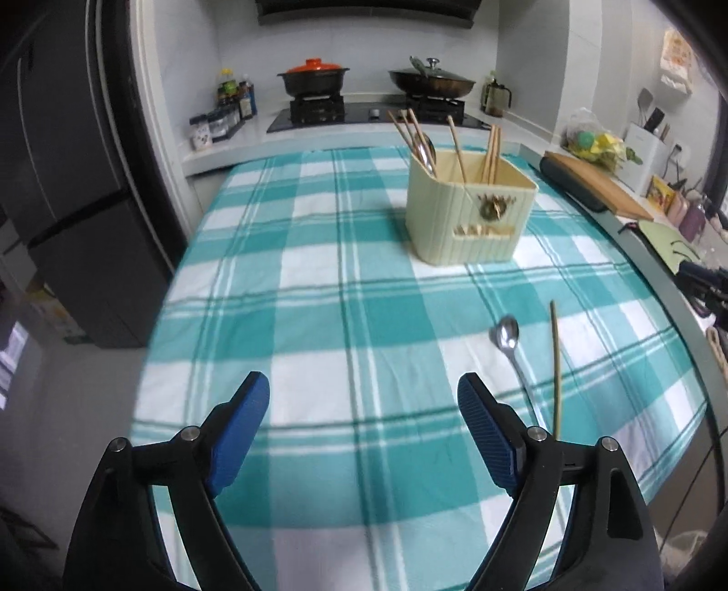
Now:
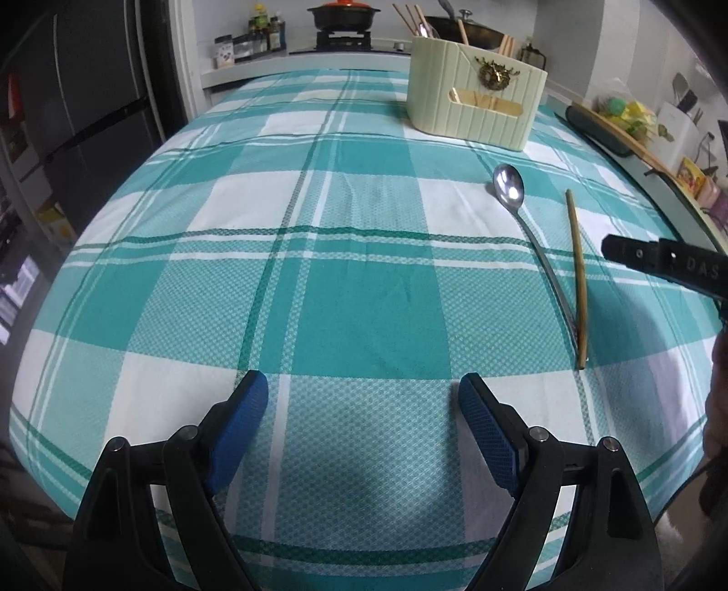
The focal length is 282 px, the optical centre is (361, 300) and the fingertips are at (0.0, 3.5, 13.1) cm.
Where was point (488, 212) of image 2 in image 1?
[493, 367]
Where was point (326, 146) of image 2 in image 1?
[355, 310]
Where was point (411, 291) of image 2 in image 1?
[451, 454]
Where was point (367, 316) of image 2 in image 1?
[428, 476]
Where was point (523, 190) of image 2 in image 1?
[518, 334]
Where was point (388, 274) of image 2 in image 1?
[435, 446]
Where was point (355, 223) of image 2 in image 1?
[405, 407]
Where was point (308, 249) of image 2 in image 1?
[381, 439]
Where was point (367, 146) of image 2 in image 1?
[390, 303]
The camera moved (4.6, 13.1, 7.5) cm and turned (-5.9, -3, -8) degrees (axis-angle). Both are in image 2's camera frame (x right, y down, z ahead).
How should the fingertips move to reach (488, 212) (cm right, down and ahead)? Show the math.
Same point in image 1: (493, 367)
Lens distortion: too large to triangulate
Depth ~ 19.6 cm
Right of the camera ~ 9.9 cm
Down from the camera ~ -6.9 cm
From the fingertips = (right, down, depth) - fingertips = (9.9, -6.9, 19.6) - (0.0, 3.5, 13.1) = (9.9, -10.4, 6.5) cm
Would the fingertips close on that exact spot? no
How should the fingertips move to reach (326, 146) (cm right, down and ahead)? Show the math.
Same point in image 1: (355, 310)
Lens distortion: too large to triangulate
Depth ~ 25.3 cm
Right of the camera ~ -3.5 cm
Down from the camera ~ -15.6 cm
From the fingertips = (right, down, depth) - fingertips = (-3.5, -15.6, 25.3) - (0.0, 3.5, 13.1) = (-3.5, -19.1, 12.2) cm
Would the fingertips close on that exact spot? no
